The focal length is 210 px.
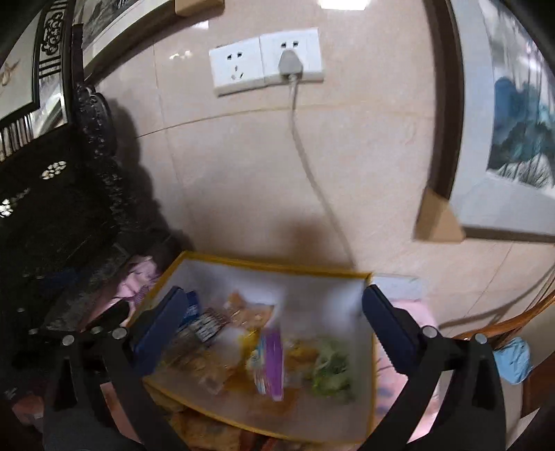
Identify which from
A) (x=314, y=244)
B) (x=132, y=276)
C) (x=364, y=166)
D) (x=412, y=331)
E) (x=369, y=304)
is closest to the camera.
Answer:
(x=412, y=331)

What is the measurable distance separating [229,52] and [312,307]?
44.2 centimetres

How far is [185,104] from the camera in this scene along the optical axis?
1.020ft

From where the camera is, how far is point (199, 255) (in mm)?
356

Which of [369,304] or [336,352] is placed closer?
[369,304]

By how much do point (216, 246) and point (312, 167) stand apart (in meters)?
0.297

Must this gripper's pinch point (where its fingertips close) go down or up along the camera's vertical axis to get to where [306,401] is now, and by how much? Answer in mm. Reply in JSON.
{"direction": "down", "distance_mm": 192}

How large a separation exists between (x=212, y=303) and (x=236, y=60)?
43.6cm

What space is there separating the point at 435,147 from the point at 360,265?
0.907 feet

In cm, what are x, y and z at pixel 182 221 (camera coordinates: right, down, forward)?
(-22.6, -1.2, 48.4)

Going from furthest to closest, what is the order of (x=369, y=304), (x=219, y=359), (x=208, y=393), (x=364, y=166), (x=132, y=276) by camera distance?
(x=132, y=276)
(x=364, y=166)
(x=219, y=359)
(x=208, y=393)
(x=369, y=304)

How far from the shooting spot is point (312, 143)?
1.003 ft

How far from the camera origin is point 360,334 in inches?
10.76

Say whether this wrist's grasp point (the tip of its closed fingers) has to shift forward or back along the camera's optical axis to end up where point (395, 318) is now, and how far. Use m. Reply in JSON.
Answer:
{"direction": "back", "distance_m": 0.056}

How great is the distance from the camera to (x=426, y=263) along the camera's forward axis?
14.46 inches

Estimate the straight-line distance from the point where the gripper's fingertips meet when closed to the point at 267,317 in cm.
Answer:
25.5

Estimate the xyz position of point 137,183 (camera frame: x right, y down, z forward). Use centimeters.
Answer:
(-34.9, -11.1, 45.4)

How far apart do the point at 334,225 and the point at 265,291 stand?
170 millimetres

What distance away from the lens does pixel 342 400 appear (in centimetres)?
21.2

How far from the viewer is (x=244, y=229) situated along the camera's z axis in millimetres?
443

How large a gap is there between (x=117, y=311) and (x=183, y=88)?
355 millimetres

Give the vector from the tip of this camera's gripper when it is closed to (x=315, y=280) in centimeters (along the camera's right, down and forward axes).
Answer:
(5.8, 4.2, 17.7)

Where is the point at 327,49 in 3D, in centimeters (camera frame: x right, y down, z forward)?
(7.2, -24.6, 21.3)

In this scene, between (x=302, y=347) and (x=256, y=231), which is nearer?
(x=302, y=347)

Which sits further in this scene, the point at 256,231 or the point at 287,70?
the point at 256,231

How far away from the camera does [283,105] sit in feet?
0.921

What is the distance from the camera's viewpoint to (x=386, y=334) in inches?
2.94
